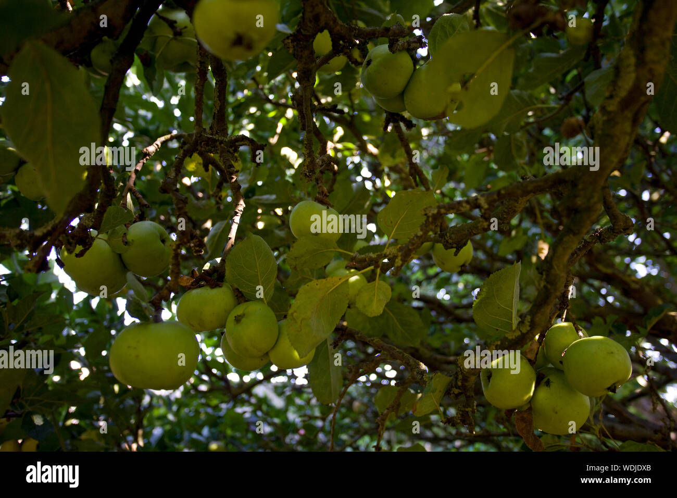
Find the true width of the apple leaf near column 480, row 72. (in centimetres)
5.5 centimeters.
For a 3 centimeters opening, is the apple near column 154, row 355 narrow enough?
No.
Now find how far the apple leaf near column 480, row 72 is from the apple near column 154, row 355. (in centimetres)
33.0 centimeters.
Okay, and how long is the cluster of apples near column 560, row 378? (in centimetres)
12.6 centimeters.
